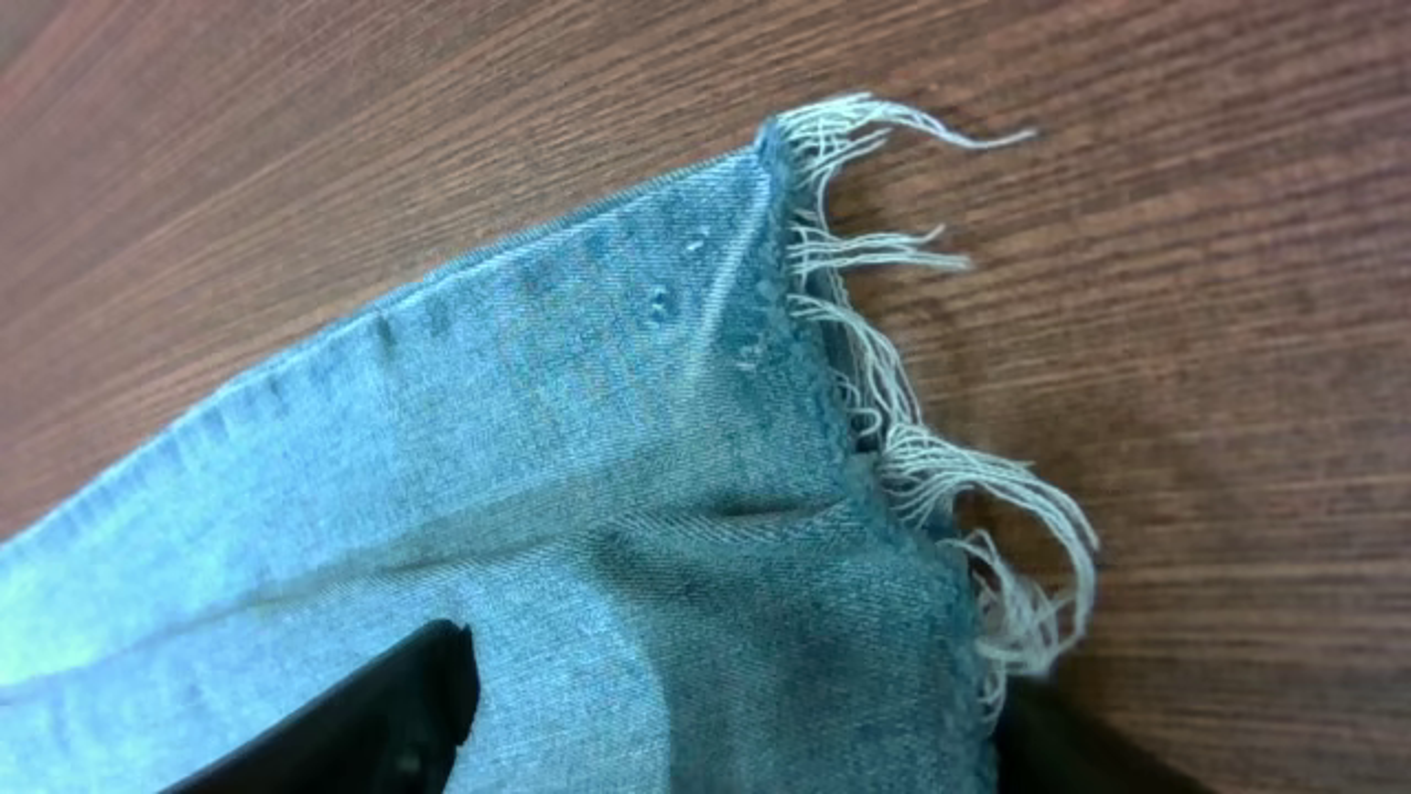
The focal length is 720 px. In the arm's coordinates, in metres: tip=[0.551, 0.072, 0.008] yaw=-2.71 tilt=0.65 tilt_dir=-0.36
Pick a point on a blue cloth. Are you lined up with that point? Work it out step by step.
Blue cloth: pixel (545, 462)
Spot straight below the gripper: (747, 624)
Gap right in the image ≈ -0.041 m
Gap up in the image ≈ 0.023 m
Image right, in the arm's axes = (cos(yaw), sin(yaw)) = (cos(-2.71), sin(-2.71)) = (-0.908, -0.418)
Image up, in the arm's axes = (-sin(yaw), cos(yaw)) = (0.418, -0.908)
Move = gap right × image right + gap up × image up = -0.041 × (-0.908, -0.418) + 0.023 × (0.418, -0.908) = (0.047, -0.004) m
New position = tip + move = (0.551, 0.072) + (0.047, -0.004) = (0.598, 0.068) m
Length of the move = √(0.047² + (-0.004)²) = 0.047 m
Lined up (within 0.02 m)? 0.047 ≥ 0.02, so no
